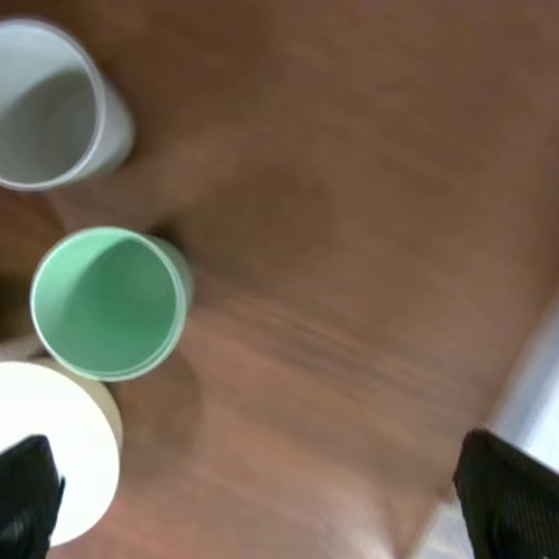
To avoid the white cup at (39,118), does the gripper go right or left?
right
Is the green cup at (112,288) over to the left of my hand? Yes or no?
yes
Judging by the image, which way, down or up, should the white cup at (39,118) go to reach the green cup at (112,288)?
down
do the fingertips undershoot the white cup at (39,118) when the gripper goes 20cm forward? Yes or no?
yes
